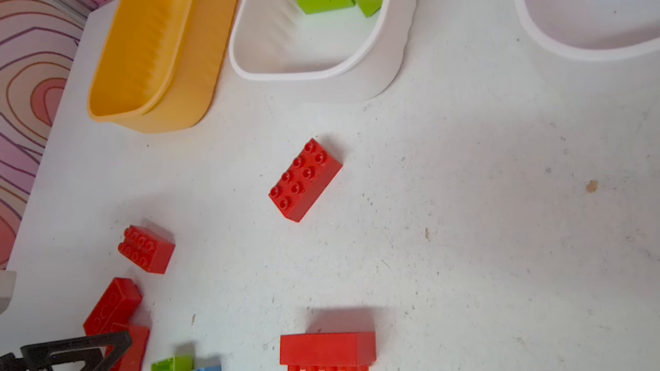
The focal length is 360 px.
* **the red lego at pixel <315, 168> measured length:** 63 millimeters.
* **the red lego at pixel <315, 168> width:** 36 millimeters.
